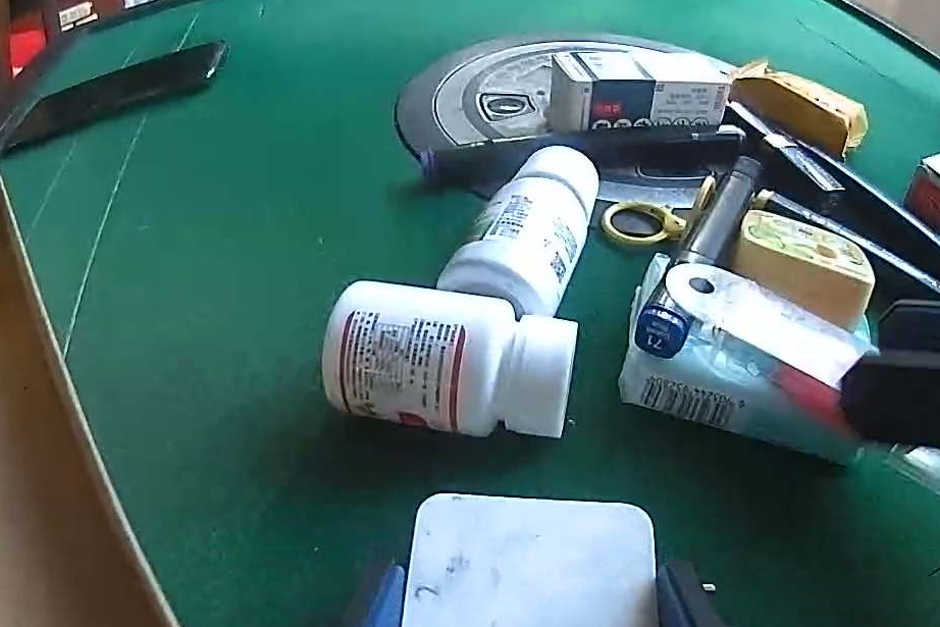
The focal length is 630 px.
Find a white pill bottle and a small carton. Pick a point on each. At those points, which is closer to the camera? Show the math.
White pill bottle: pixel (522, 251), depth ≈ 16.8 cm
Small carton: pixel (601, 90), depth ≈ 23.8 cm
Depths: 16.8 < 23.8
Closer: white pill bottle
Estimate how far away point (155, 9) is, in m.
0.453
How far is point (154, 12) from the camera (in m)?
0.454
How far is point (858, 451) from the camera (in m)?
0.160
